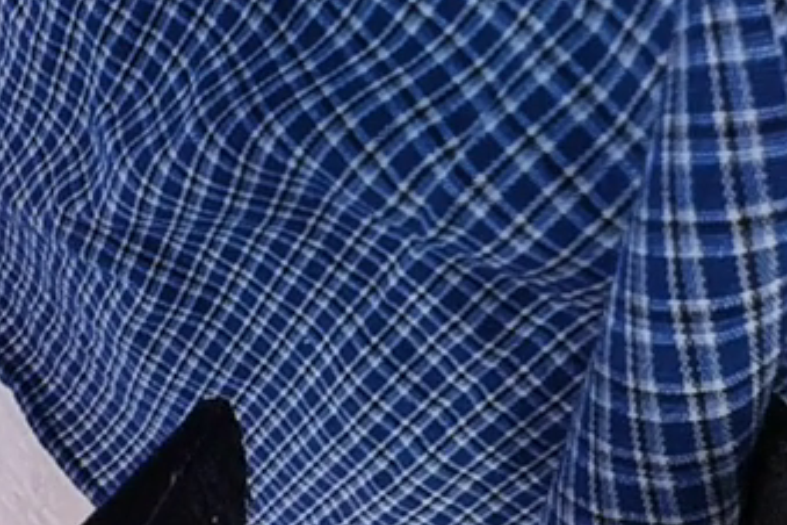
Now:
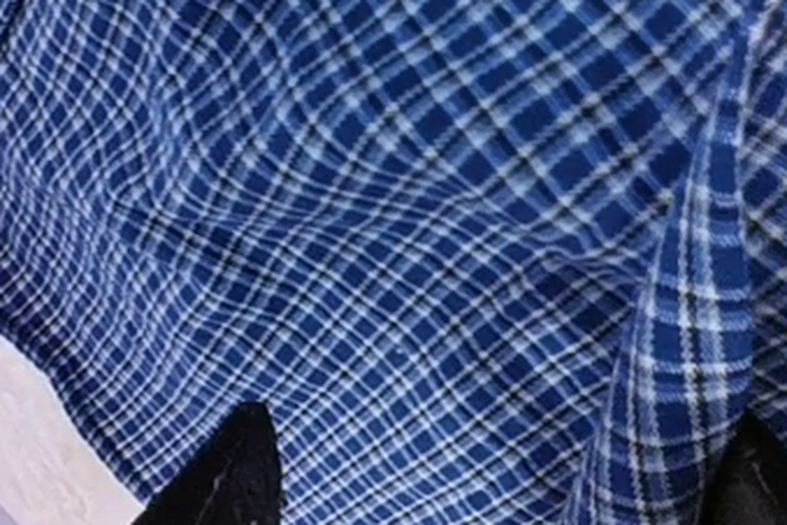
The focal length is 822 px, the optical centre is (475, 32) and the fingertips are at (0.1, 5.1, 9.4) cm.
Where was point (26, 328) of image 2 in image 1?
out of view
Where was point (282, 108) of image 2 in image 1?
[189, 123]
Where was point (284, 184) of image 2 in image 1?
[193, 188]
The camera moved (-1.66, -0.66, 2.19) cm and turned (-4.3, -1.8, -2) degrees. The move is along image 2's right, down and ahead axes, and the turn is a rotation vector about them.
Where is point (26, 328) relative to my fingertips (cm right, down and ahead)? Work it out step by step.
Same point in image 1: out of view, so can't triangulate
Depth by eye ~ 17.3 cm
Right of the camera ~ -11.1 cm
Down from the camera ~ 7.3 cm
Offset = (right, down, depth) - fingertips = (-11.1, 7.3, 17.3) - (0.1, 5.1, 9.4) = (-11.2, 2.2, 7.9) cm
If I closed now, would that point be between the fingertips? no
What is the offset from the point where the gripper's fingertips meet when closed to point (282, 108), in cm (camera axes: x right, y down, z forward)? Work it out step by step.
Same point in image 1: (189, 123)
Lens distortion: too large to triangulate
Depth by eye ~ 10.8 cm
Right of the camera = (x - centre x) * depth / focal length = (282 - 475) * 10.8 / 822 = -2.5 cm
Down from the camera = (y - centre y) * depth / focal length = (108 - 32) * 10.8 / 822 = 1.0 cm
Offset = (right, down, depth) - fingertips = (-2.5, 1.0, 10.8) - (0.1, 5.1, 9.4) = (-2.6, -4.1, 1.4) cm
If I closed now, would that point be between the fingertips? no
